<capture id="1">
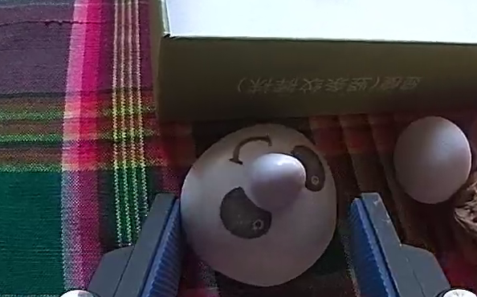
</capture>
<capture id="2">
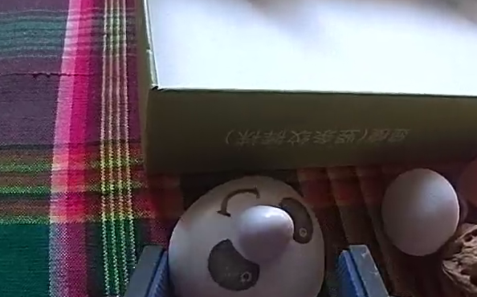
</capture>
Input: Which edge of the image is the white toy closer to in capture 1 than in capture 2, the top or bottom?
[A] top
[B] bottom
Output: A
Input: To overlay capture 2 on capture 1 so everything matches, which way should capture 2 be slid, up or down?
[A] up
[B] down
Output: A
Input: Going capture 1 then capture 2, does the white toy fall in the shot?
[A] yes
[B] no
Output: A
